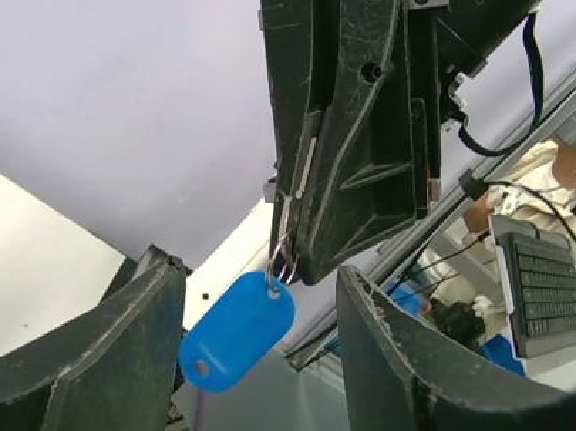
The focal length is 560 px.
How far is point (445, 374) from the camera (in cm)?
7.6
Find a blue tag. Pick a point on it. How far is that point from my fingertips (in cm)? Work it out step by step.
Where the fingertips would meet: at (256, 274), depth ≈ 14.9 cm
Blue tag: at (248, 320), depth ≈ 16.9 cm
Ahead = object depth − fingertip depth = 16.9 − 14.9 = 2.0 cm
Right of the fingertips ≈ -0.3 cm
Down from the fingertips ≈ 1.6 cm
Distance = √(ahead² + right² + down²) = √(2.0² + (-0.3)² + 1.6²) = 2.6 cm
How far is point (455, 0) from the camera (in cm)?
27.7
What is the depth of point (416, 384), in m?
0.07
